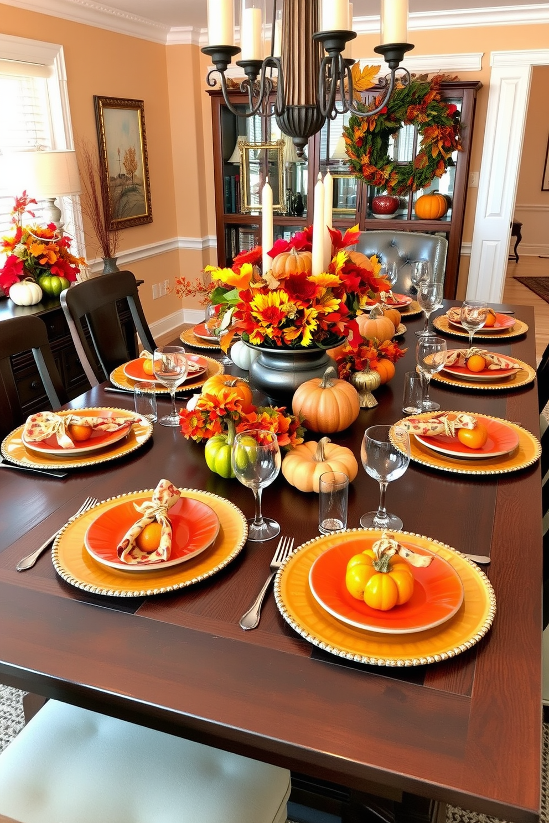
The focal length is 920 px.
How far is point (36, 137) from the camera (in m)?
4.241
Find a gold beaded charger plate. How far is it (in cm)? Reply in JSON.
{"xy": [378, 642], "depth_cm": 141.2}
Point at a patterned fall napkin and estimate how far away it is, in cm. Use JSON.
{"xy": [62, 423], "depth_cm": 198.7}
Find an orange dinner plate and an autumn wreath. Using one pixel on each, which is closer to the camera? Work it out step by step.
Orange dinner plate: at (394, 620), depth ≈ 143.2 cm
Autumn wreath: at (389, 123), depth ≈ 468.9 cm
Compare the depths: 143.2 < 468.9
Answer: orange dinner plate
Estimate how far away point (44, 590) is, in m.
1.551
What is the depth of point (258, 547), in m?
1.653
